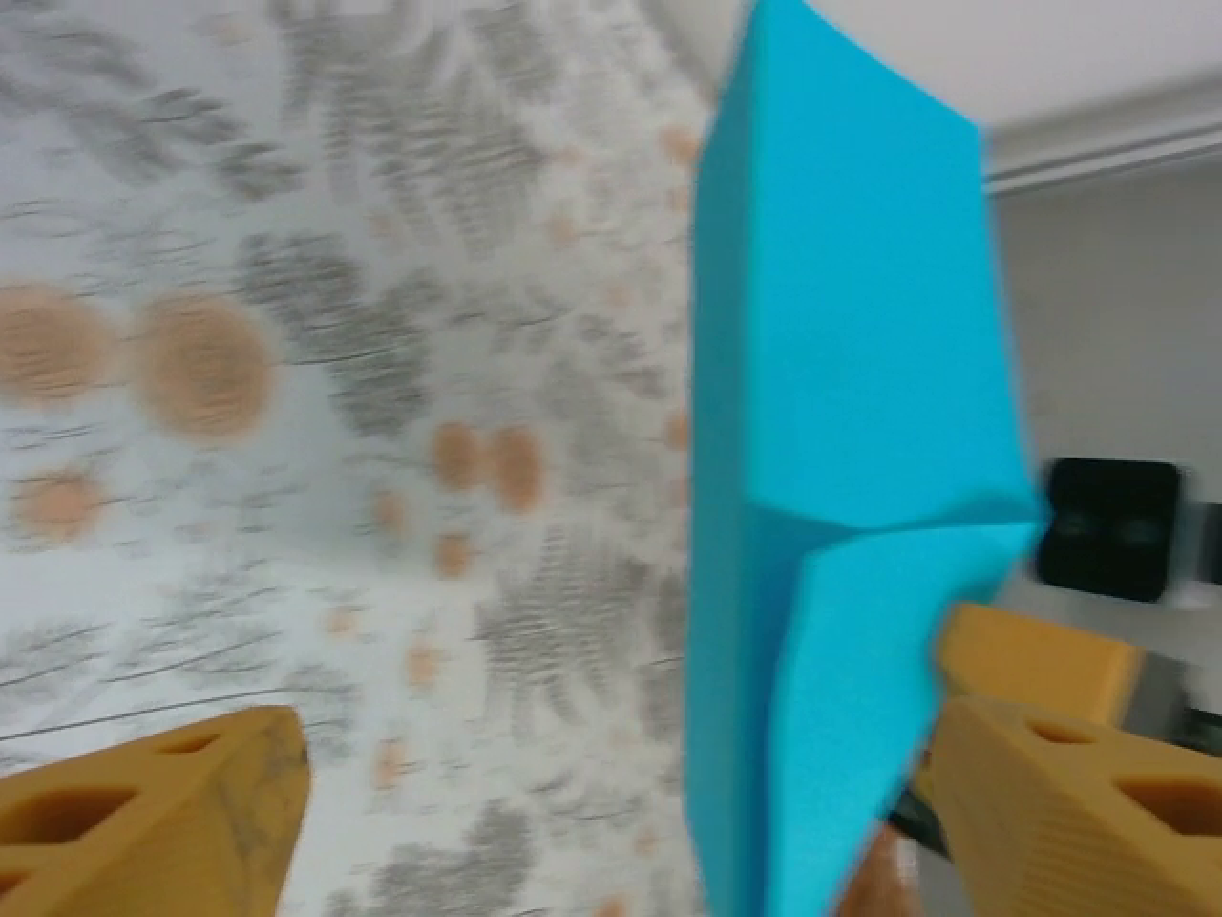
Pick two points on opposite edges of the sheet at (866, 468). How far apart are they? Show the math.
Actual size ≈ 16.0 cm
Opposite edges: (859, 853), (875, 59)
Size in the image = √((875 − 859)² + (853 − 59)²) = 794 px
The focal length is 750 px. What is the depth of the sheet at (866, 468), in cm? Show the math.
Depth = focal length × actual size ÷ size in the image = 750 × 16.0 ÷ 794 = 15.1 cm
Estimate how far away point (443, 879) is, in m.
0.278
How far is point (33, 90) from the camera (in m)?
0.179
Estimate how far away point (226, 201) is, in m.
0.221
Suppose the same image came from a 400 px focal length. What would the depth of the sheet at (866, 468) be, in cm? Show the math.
Depth = focal length × actual size ÷ size in the image = 400 × 16.0 ÷ 794 = 8.1 cm
